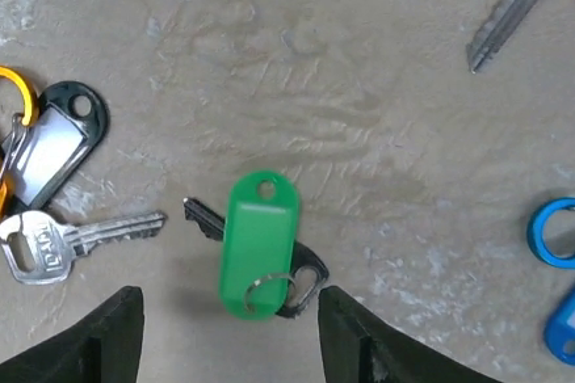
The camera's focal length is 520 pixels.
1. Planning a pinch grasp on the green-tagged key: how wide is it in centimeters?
My estimate is 2.2 cm.
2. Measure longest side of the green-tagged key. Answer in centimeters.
Probably 4.8 cm.
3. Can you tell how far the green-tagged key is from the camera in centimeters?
I'd estimate 16.1 cm.
